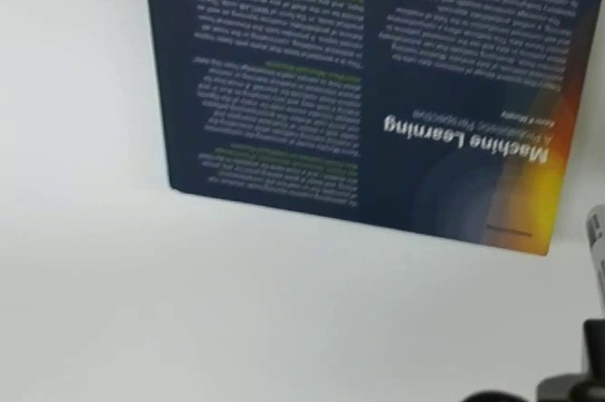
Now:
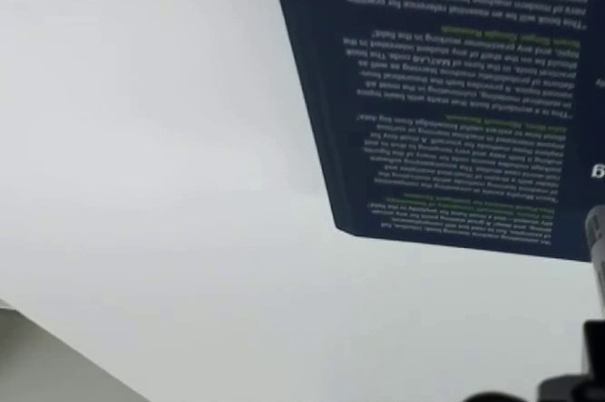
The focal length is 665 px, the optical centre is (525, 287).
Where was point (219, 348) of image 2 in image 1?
[42, 394]
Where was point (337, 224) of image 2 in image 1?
[170, 180]
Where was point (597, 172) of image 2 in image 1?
[388, 124]
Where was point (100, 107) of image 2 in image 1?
out of view
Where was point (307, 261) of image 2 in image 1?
[148, 268]
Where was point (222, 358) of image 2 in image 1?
out of view
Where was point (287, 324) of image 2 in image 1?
[118, 356]
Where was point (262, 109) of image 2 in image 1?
[126, 92]
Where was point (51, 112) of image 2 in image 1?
out of view
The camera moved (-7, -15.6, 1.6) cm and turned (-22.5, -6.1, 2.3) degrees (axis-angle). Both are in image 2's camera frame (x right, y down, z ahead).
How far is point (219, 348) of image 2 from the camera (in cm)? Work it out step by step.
Match in image 1: (42, 394)
Lens distortion: small
Without the rotation = (42, 394) rotated by (22.5, 6.1, -2.3) degrees = (138, 148)
Parallax in y = 148 - 348 = -200 px
Pixels from centre = 148 - 287 = -139 px
Depth = (focal length * move down - pixels from centre * move ahead) / parallax = (665 * (-15.6) - (-139) * 1.6) / (-200) = (-10374 - (-222.4)) / (-200) = -10151.6 / (-200) = 50.8 cm
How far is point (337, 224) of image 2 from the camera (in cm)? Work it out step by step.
Match in image 1: (170, 180)
Lens distortion: small
Without the rotation = (170, 180) rotated by (22.5, 6.1, -2.3) degrees = (203, -92)
Parallax in y = -92 - 224 = -316 px
Pixels from centre = -92 - 287 = -379 px
Depth = (focal length * move down - pixels from centre * move ahead) / parallax = (665 * (-15.6) - (-379) * 1.6) / (-316) = (-10374 - (-606.4)) / (-316) = -9767.6 / (-316) = 30.9 cm
